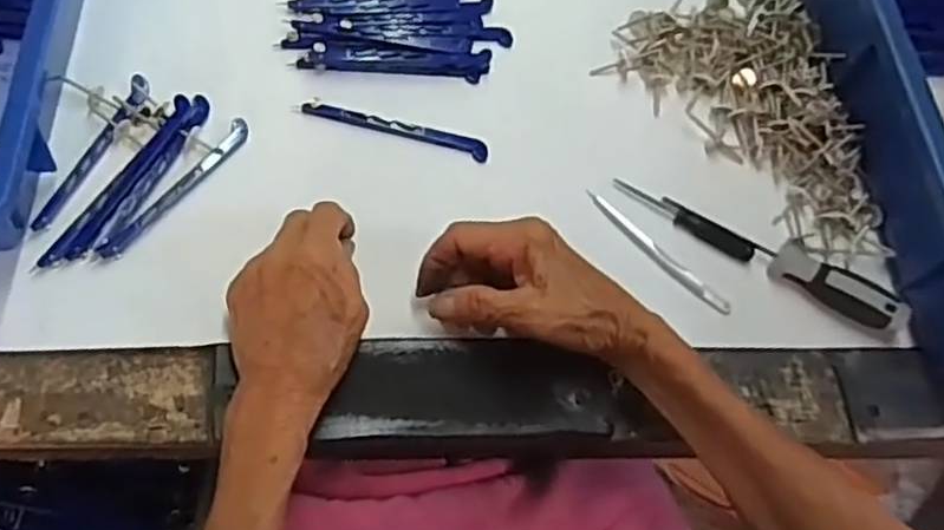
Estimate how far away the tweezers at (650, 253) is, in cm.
48.4
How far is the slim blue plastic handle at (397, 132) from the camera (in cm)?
50.9
